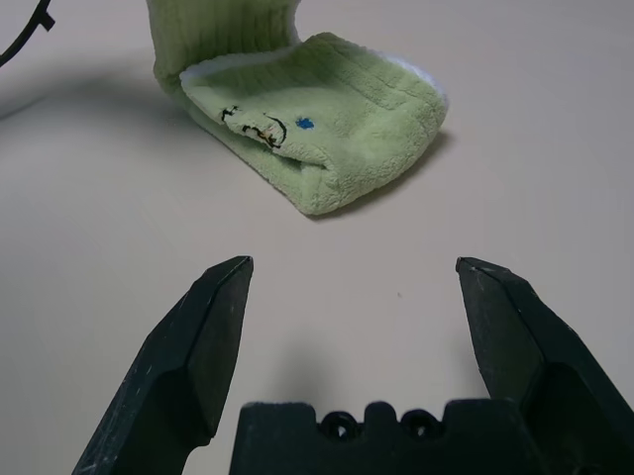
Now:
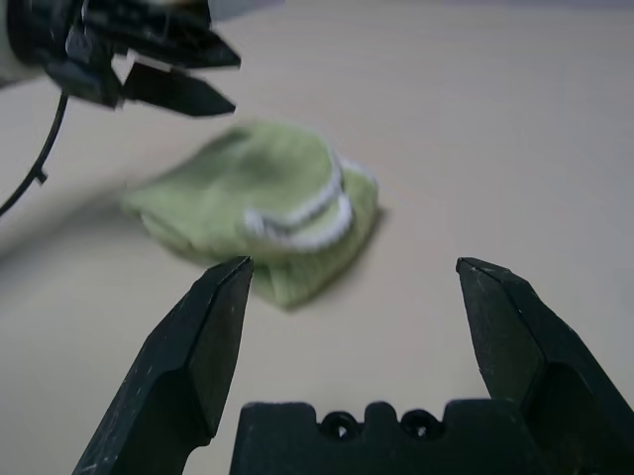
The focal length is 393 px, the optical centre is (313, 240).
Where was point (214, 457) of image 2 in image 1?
hidden
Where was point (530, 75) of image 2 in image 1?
out of view
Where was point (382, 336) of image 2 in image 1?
[416, 269]
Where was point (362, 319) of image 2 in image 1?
[396, 245]
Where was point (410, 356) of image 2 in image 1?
[444, 297]
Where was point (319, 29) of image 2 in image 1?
out of view
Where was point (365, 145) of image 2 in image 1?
[438, 58]
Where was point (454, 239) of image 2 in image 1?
[523, 179]
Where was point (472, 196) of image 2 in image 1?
[556, 135]
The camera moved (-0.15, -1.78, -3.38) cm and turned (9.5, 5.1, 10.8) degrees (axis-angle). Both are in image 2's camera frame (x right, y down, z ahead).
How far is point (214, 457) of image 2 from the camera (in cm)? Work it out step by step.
Same point in image 1: hidden, so can't triangulate
Estimated depth: about 18.1 cm
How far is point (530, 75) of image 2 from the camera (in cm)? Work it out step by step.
Same point in image 1: out of view, so can't triangulate
Estimated depth: about 54.0 cm
